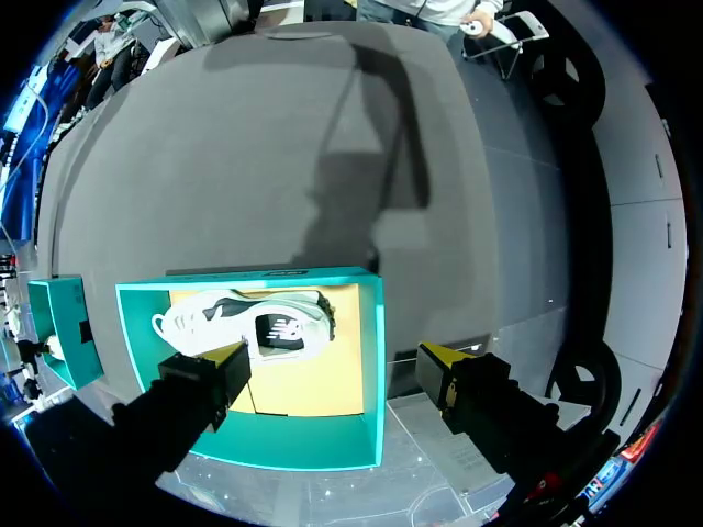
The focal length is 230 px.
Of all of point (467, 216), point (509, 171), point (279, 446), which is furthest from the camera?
point (509, 171)

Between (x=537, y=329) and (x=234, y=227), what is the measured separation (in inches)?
63.28

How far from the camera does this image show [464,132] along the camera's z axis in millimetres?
378

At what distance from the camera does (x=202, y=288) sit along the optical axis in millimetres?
225

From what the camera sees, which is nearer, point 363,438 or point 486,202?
point 363,438

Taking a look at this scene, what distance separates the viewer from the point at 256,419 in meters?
0.348

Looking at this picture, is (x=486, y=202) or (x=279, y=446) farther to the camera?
(x=486, y=202)

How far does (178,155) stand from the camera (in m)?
0.342

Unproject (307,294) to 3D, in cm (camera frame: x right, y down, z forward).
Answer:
(-5.6, 4.9, 34.9)

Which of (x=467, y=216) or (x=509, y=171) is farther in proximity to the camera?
(x=509, y=171)

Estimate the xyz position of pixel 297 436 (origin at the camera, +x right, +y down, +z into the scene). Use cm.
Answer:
(-8.1, 30.2, 31.6)

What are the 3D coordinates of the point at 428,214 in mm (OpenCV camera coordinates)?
(148, -83, 379)

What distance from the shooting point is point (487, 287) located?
39.4 centimetres

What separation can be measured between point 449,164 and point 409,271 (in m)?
0.220

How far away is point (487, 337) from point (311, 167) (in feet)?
1.554

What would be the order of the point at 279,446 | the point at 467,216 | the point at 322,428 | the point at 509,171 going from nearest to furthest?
the point at 279,446 → the point at 322,428 → the point at 467,216 → the point at 509,171

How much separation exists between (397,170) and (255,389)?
471 mm

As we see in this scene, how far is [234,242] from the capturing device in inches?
14.15

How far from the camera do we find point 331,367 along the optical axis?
374 mm

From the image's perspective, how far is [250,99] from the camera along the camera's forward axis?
346mm

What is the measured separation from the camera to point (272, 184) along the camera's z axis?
360mm

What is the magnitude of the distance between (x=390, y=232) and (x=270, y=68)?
16.81 inches

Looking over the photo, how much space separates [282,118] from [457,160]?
1.107 ft
